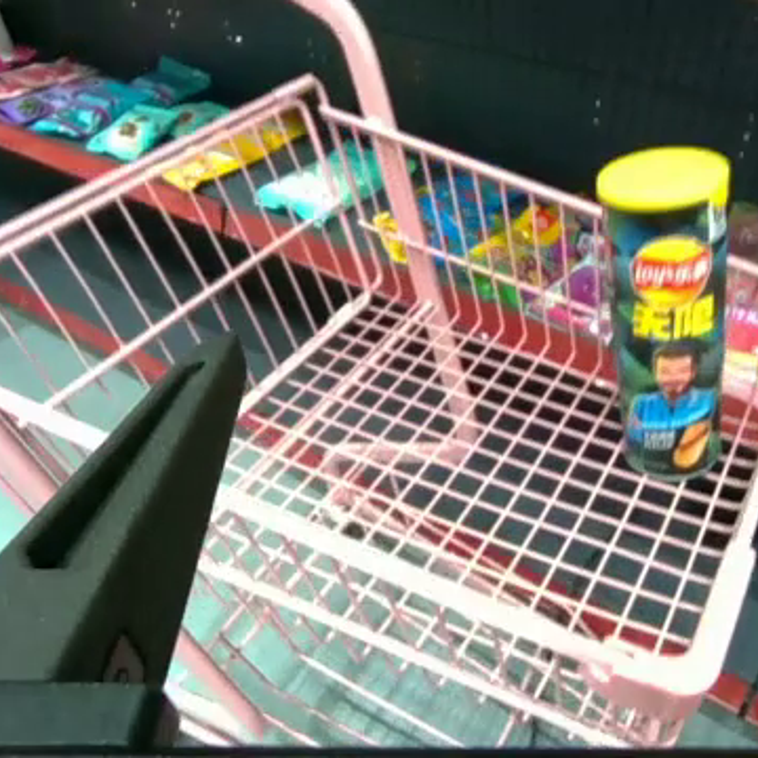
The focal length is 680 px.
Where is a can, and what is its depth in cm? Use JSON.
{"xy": [666, 316], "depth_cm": 38.0}
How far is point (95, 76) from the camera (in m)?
1.319
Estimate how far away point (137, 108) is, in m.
1.125
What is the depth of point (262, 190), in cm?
92.2
